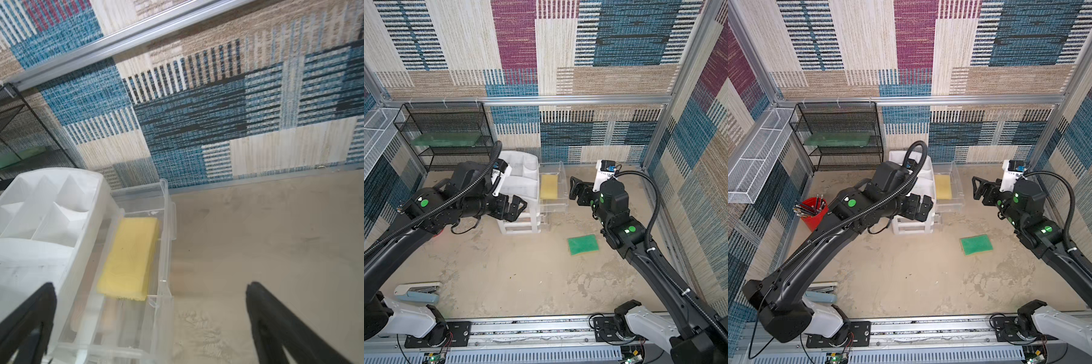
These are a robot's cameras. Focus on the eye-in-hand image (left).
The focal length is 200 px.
distance from camera to the spot at pixel x=216, y=93, in inches? approx. 18.3 inches
What's the as-the-crow-flies distance from the pulled-out top drawer seen at x=164, y=252 to the spot at pixel x=12, y=288, in inches? approx. 8.7 inches
The pulled-out top drawer seen at x=164, y=252 — depth, in inches? approx. 11.5 inches
Need depth of the spot at pixel x=129, y=44 from the camera. Measure in inches. approx. 14.4 inches
Tell me the distance between the camera and the spot at pixel x=97, y=271. Measure in inches. approx. 12.4 inches
Determine whether the spot at pixel x=18, y=130 or the spot at pixel x=12, y=288 is closer to the camera. the spot at pixel x=12, y=288
How far is the spot at pixel x=29, y=266 located from the spot at pixel x=18, y=130, in inches? approx. 17.3 inches
